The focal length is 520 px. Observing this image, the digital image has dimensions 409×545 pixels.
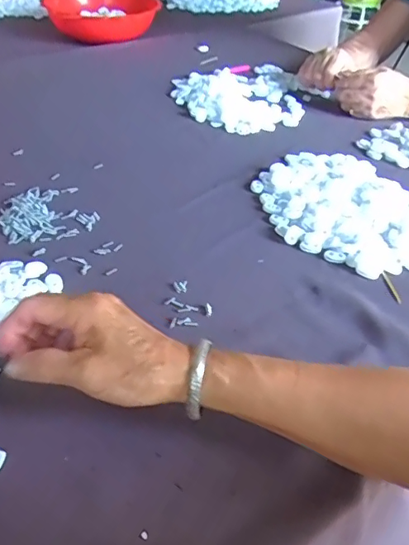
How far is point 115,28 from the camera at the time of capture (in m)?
1.033

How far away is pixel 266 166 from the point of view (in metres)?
0.706

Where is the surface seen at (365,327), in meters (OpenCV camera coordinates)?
(0.146, 0.049, 0.480)

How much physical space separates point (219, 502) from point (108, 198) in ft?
1.208

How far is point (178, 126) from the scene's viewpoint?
0.789 metres

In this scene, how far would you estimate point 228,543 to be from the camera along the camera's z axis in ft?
1.087

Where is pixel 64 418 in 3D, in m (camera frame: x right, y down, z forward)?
(-0.103, 0.107, 0.377)

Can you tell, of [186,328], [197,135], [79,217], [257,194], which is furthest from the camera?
[197,135]

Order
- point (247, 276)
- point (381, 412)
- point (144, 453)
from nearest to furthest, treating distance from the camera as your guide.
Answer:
point (381, 412)
point (144, 453)
point (247, 276)

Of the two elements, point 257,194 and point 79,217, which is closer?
point 79,217

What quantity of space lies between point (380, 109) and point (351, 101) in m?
0.046

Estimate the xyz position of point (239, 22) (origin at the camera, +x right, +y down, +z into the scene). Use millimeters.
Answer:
(85, -615, 1292)

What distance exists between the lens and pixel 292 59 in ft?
3.866

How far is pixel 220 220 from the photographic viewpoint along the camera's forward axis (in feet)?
1.938

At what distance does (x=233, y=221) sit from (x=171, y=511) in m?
0.340

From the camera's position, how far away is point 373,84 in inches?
32.05

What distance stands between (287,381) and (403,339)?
0.616 feet

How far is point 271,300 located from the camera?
0.497 meters

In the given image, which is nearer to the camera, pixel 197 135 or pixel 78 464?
pixel 78 464

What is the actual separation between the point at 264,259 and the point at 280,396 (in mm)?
232

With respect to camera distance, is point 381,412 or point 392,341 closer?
point 381,412

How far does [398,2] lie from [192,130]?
54.0cm

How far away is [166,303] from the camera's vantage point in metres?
0.488
